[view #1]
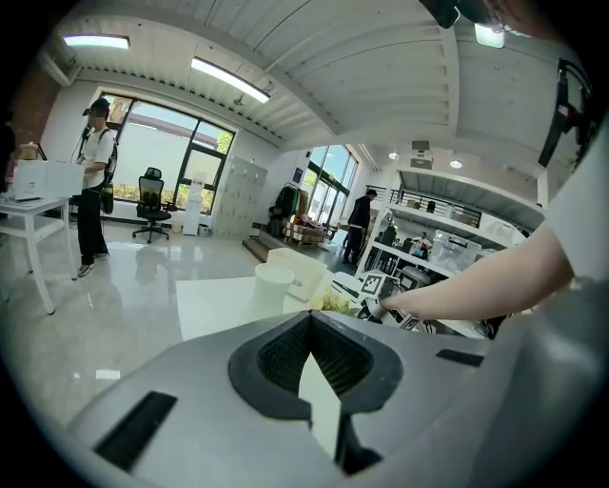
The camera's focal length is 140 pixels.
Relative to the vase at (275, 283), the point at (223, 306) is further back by 0.15 m.
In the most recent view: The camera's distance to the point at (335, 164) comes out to 5.50 m.
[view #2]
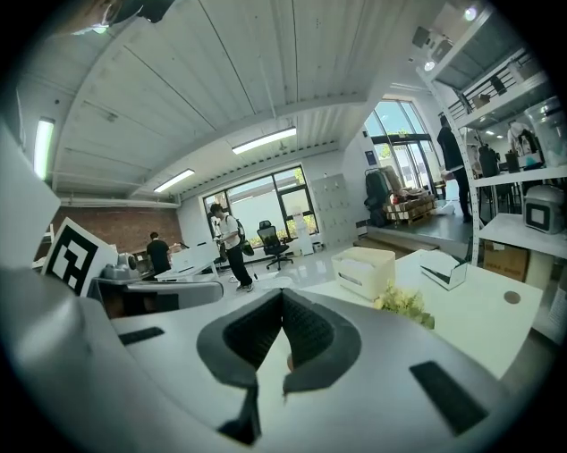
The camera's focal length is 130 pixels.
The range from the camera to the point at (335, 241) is 3.25 m.
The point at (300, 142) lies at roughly 3.10 m from the camera.
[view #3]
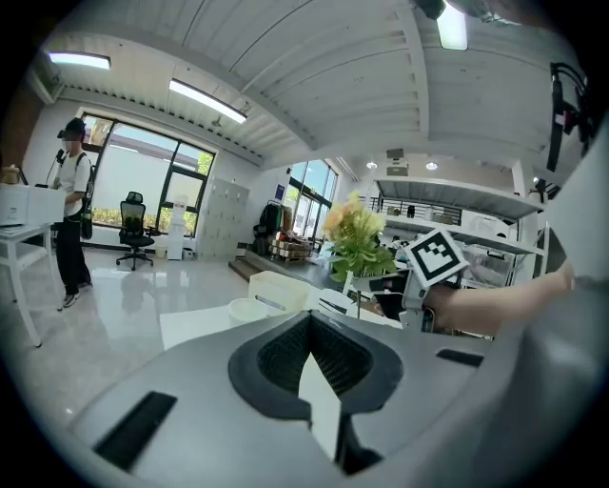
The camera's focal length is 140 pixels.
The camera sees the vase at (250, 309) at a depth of 0.19 m.
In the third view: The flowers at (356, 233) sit 0.26 m from the camera.
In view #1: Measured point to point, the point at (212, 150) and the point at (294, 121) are 2.02 m apart.
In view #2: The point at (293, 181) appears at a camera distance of 3.99 m.
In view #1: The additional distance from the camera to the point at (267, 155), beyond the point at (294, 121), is 0.99 m.
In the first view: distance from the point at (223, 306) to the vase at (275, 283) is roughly 0.26 m
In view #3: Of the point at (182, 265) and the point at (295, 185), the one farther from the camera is the point at (295, 185).
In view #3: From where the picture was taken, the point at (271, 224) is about 3.91 m away.
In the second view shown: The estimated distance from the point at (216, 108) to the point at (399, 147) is 5.48 m.
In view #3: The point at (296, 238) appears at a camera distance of 3.93 m.
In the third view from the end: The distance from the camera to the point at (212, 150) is 2.69 m.
